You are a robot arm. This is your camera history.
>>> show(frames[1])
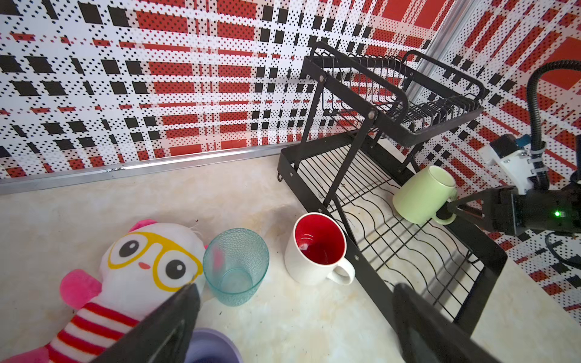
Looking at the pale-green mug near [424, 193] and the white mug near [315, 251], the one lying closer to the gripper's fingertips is the white mug.
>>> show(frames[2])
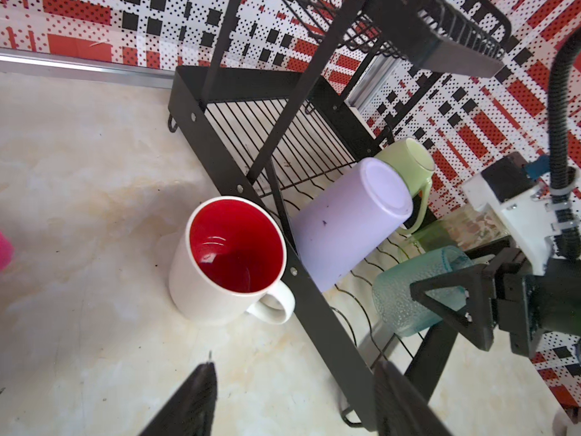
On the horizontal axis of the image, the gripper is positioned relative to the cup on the left.
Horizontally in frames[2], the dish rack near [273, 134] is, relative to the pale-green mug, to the left.
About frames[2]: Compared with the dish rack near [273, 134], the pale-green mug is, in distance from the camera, farther.
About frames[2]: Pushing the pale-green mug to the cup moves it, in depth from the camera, closer
